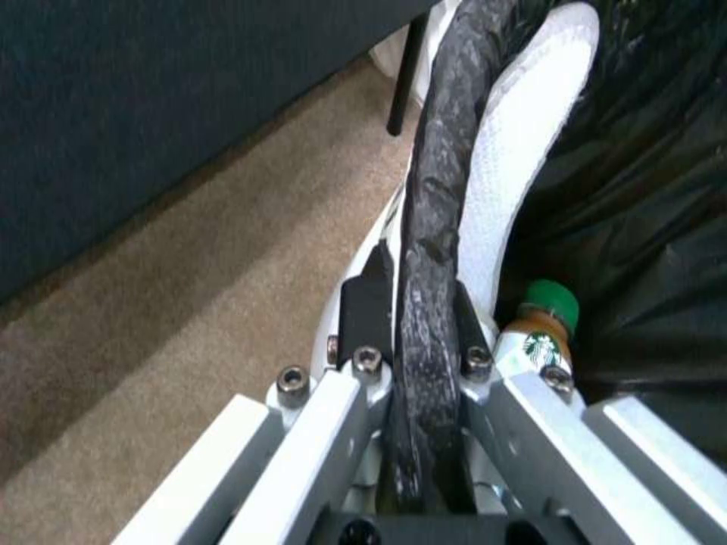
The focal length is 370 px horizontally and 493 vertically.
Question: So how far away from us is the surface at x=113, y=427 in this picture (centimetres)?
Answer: 37.5cm

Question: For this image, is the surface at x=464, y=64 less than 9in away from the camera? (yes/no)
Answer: yes

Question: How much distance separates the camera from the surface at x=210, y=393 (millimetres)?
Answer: 408mm

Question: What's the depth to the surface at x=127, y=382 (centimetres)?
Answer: 39.5cm

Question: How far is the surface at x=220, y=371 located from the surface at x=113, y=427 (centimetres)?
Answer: 10.9cm

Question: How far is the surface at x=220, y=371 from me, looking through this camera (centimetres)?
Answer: 42.0cm

